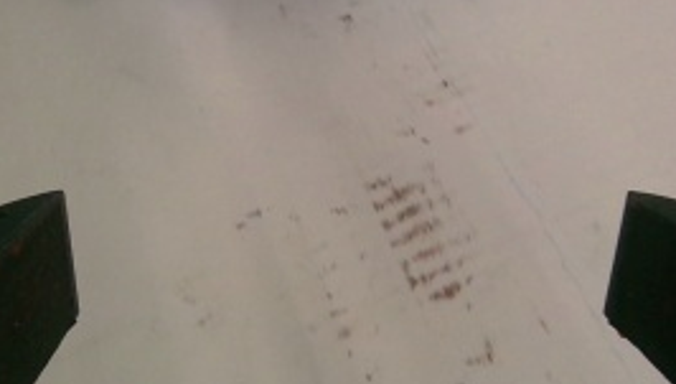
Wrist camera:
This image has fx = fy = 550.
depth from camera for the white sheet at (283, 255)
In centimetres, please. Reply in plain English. Its depth is about 28.3 cm.
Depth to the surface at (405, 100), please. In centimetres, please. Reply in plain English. Depth: 32.7 cm.
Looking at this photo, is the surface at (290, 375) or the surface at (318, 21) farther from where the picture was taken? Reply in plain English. Farther: the surface at (318, 21)
